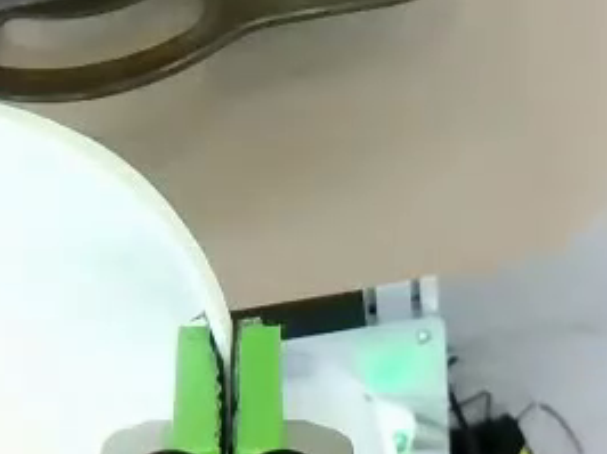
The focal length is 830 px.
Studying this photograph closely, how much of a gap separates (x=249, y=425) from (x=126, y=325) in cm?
5.2

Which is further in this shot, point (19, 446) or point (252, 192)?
point (252, 192)

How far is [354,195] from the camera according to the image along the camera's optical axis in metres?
0.348

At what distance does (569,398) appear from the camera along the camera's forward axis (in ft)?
5.084

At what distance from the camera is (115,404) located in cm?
17.0

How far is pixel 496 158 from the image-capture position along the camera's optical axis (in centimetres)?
34.7

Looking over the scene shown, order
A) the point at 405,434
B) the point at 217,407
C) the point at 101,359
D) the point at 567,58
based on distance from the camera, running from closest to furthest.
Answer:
the point at 217,407, the point at 101,359, the point at 567,58, the point at 405,434

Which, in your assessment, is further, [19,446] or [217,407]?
[19,446]

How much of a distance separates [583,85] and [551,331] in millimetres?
1212

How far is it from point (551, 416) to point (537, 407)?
0.046m

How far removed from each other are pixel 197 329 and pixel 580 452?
1.660m

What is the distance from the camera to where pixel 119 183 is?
14.2cm

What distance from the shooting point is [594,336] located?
148.8cm

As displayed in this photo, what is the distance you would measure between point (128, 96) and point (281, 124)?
62mm

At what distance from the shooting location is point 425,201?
35.3 cm

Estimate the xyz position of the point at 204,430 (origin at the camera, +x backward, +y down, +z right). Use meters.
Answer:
(-0.117, 0.030, -0.014)

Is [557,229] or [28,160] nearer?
[28,160]

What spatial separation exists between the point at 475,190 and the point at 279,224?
8.6 cm

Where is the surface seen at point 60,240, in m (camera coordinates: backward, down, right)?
(-0.153, 0.003, -0.046)

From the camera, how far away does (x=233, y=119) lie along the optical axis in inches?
12.88

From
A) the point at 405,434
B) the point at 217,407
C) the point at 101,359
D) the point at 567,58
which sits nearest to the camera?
the point at 217,407

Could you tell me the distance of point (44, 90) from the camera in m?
0.276

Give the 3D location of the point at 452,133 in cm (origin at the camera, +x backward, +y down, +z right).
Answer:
(-34.0, -3.8, 6.3)
